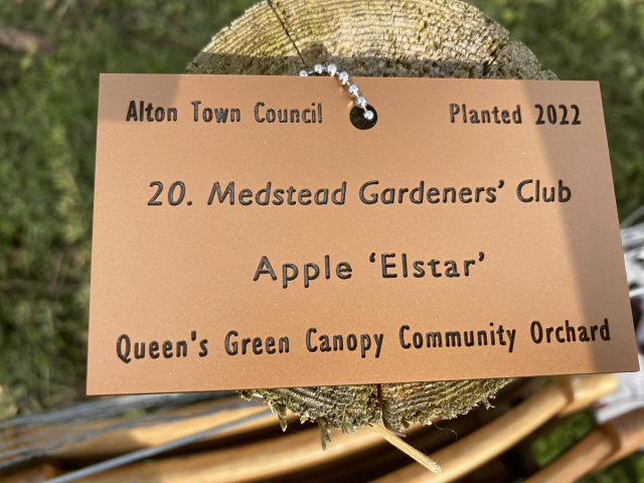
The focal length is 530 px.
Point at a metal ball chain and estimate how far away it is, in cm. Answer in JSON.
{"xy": [344, 83], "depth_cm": 10.4}
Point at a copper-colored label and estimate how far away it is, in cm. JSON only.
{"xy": [353, 235], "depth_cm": 10.1}
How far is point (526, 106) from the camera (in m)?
0.107
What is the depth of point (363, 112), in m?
0.106
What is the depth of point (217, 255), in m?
0.099
